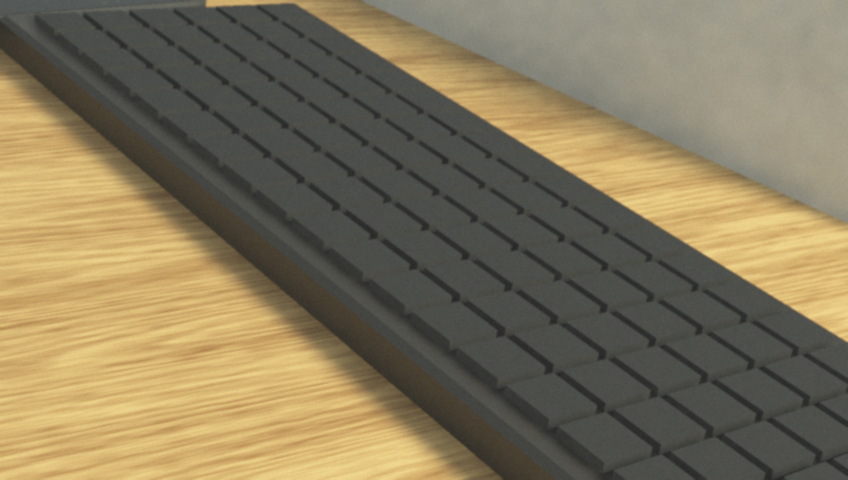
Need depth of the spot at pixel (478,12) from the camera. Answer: Depth: 643 mm.
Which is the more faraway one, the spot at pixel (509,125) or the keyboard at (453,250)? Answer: The spot at pixel (509,125), it's more distant.
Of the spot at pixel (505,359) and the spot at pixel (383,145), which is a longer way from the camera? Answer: The spot at pixel (383,145) is farther.
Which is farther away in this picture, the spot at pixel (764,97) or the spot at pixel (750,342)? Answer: The spot at pixel (764,97) is further.
